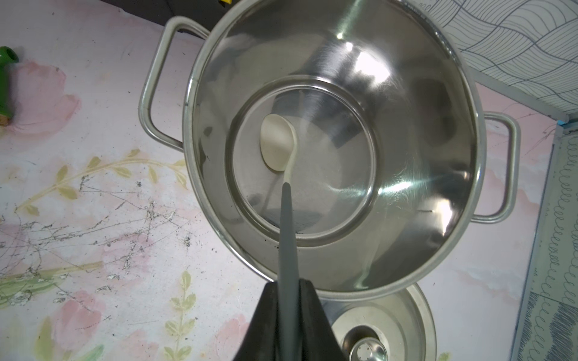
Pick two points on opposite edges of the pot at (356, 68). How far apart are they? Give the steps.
Actual span ≈ 26.2 cm
Edge pixels: (204, 213), (448, 39)
Apparent span = √((448 − 204)² + (213 − 39)²) = 300 px
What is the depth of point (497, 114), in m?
0.190
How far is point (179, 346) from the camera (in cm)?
29.5
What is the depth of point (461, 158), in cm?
19.9
